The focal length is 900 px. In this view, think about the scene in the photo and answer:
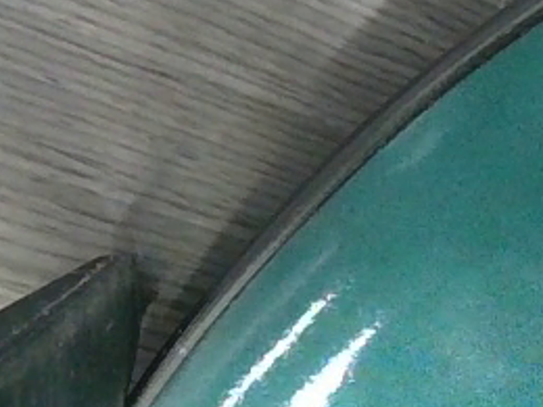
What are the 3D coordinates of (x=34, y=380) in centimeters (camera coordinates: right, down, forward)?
(-2.7, 2.1, 11.0)

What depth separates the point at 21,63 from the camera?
13.7 cm

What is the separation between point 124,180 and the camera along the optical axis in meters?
0.15

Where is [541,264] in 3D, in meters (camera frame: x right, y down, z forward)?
(0.047, 0.011, 0.152)

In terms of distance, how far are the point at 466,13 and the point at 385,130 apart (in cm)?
2.5

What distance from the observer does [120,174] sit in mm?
148

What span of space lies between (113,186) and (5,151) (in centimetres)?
1.7

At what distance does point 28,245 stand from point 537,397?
9.5 cm

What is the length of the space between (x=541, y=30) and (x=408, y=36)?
22mm

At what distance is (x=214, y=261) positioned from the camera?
15.9 centimetres

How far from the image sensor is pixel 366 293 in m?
0.15

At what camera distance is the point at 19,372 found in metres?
0.11

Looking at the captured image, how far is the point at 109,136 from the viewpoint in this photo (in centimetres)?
14.5

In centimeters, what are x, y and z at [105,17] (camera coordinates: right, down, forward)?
(-2.4, -2.7, 13.5)

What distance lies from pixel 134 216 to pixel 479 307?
0.197ft

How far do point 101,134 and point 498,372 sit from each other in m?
0.08

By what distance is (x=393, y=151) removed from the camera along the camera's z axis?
0.14m

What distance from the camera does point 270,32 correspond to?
14.0cm
